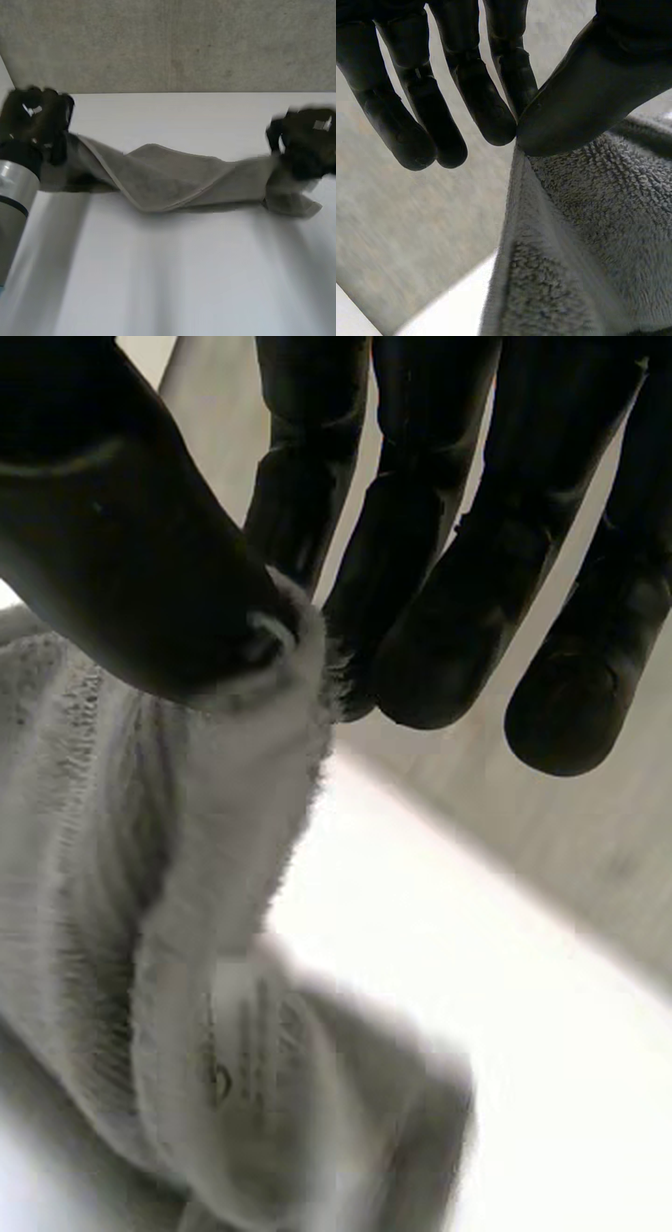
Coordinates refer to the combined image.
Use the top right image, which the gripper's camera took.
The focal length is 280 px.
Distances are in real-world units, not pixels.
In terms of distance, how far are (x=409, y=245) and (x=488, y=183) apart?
0.798 feet

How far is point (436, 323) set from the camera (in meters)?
0.563

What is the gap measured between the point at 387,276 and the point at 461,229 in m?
0.208

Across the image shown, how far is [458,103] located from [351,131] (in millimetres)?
259

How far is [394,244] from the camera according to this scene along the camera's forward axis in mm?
644

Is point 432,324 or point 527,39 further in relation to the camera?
point 527,39

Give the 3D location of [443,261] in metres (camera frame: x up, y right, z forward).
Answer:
(-0.230, -0.147, 0.668)

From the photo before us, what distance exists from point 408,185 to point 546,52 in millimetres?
483

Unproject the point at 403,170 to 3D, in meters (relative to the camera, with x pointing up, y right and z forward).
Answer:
(-0.006, -0.239, 0.646)

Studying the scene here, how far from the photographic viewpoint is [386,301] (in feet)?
2.106

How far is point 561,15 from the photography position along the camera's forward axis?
28.41 inches

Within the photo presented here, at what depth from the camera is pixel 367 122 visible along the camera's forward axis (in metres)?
0.630

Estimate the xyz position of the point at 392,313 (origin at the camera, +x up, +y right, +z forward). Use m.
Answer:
(-0.350, -0.267, 0.645)

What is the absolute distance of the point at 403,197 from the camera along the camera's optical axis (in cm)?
64.7

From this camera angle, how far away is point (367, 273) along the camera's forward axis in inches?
24.90

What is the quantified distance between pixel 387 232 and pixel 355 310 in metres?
0.184

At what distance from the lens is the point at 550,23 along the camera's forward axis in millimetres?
715

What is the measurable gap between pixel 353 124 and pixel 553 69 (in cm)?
51.0

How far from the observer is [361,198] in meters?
0.628

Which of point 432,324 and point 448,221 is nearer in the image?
point 432,324

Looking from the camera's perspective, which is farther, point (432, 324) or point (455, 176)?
point (455, 176)
